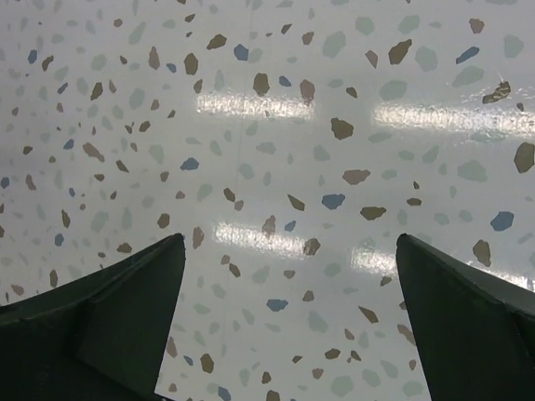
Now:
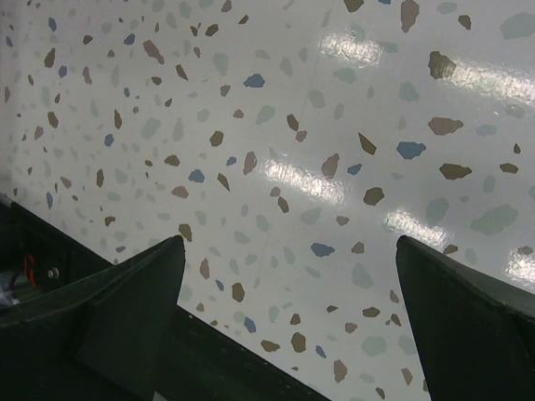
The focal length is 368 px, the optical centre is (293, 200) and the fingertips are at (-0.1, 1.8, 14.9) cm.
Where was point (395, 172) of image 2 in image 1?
[325, 222]
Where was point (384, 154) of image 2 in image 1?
[312, 209]
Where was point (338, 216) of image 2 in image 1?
[284, 271]
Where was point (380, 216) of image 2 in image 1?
[320, 263]
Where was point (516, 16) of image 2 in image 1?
[388, 83]
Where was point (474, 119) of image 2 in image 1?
[377, 167]
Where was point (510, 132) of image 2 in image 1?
[407, 173]
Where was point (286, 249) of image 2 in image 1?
[244, 311]
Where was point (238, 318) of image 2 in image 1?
[212, 390]
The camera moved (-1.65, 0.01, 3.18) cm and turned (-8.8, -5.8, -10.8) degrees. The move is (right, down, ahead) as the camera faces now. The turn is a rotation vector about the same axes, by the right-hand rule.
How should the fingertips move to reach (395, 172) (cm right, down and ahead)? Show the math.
Match in image 1: (325, 222)
Lens distortion: small
Corrected for the turn = (325, 222) rotated by (8.8, 5.8, 10.8) degrees = (363, 175)
Disparity in x = 363 − 395 = -32 px
Pixels from centre = 363 − 293 = 70 px
Depth = (focal length × move right − pixels from centre × move ahead) / disparity = (368 × (-1.65) − 70 × 3.18) / (-32) = (-607.2 − 222.6) / (-32) = -829.8 / (-32) = 25.9 cm
Right of the camera = (x − centre x) × depth / focal length = (395 − 293) × 25.9 / 368 = 7.2 cm
Down from the camera = (y − centre y) × depth / focal length = (172 − 200) × 25.9 / 368 = -2.0 cm
Offset = (right, down, depth) − fingertips = (7.2, -2.0, 25.9) − (-0.1, 1.8, 14.9) = (7.3, -3.8, 11.0) cm
Would closing now pinch that exact spot? no
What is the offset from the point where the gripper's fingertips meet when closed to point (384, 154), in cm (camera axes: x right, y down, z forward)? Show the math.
Match in image 1: (312, 209)
Lens distortion: small
Corrected for the turn = (312, 209) rotated by (8.8, 5.8, 10.8) degrees = (353, 159)
Disparity in x = 353 − 384 = -31 px
Pixels from centre = 353 − 293 = 60 px
Depth = (focal length × move right − pixels from centre × move ahead) / disparity = (368 × (-1.65) − 60 × 3.18) / (-31) = (-607.2 − 190.8) / (-31) = -798 / (-31) = 25.7 cm
Right of the camera = (x − centre x) × depth / focal length = (384 − 293) × 25.7 / 368 = 6.4 cm
Down from the camera = (y − centre y) × depth / focal length = (154 − 200) × 25.7 / 368 = -3.2 cm
Offset = (right, down, depth) − fingertips = (6.4, -3.2, 25.7) − (-0.1, 1.8, 14.9) = (6.5, -5.0, 10.8) cm
Would closing now pinch that exact spot? no
